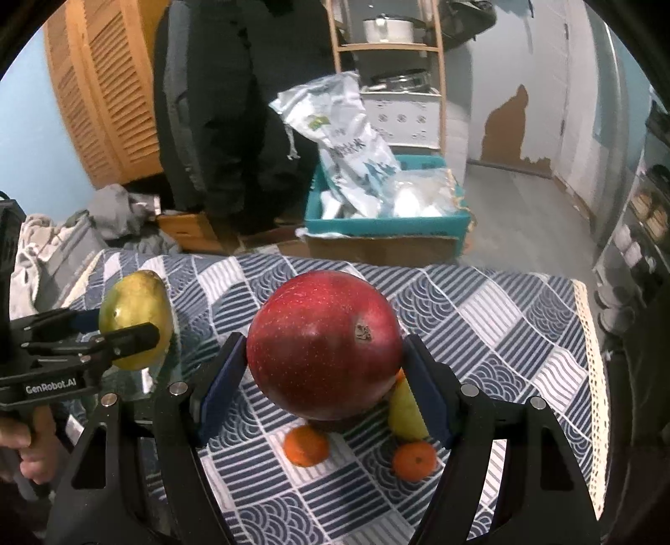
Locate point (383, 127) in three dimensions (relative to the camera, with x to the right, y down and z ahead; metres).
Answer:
(0.167, -0.401, 0.629)

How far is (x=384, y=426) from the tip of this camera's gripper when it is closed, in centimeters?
18.7

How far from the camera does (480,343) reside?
0.281 meters

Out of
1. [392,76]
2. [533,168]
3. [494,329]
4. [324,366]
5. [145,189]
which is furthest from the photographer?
[533,168]

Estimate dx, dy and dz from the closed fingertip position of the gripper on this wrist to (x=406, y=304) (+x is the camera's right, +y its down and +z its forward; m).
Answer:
(0.110, 0.008, 0.204)

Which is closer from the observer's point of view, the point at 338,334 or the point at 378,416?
the point at 338,334

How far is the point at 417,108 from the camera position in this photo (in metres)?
0.557

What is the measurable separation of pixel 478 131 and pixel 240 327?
5.265 feet

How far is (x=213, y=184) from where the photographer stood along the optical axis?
59.3cm

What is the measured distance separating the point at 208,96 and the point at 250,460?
67.2cm

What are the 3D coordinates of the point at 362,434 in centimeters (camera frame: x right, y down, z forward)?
(4.2, 17.8, 24.1)

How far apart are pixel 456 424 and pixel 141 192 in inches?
51.40

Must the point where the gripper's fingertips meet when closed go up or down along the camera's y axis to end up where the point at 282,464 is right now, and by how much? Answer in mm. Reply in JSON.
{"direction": "down", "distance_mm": 174}

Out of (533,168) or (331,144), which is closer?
(331,144)

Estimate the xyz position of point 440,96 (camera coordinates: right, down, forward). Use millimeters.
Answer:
(303, -455, 510)

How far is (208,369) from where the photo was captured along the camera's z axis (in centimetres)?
8.2

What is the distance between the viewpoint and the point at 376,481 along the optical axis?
19.8cm

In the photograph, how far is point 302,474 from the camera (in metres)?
0.212

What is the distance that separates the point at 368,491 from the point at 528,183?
168.8cm

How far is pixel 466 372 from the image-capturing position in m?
0.265

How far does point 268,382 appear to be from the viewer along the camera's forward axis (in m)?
0.097

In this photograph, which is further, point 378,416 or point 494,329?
point 494,329

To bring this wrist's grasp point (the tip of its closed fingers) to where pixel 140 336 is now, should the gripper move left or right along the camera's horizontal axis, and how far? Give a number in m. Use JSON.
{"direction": "left", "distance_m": 0.125}

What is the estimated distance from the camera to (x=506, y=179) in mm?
1180

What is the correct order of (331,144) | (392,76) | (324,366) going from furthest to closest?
(392,76), (331,144), (324,366)

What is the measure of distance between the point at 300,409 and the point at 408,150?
0.742m

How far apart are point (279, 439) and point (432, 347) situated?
215 mm
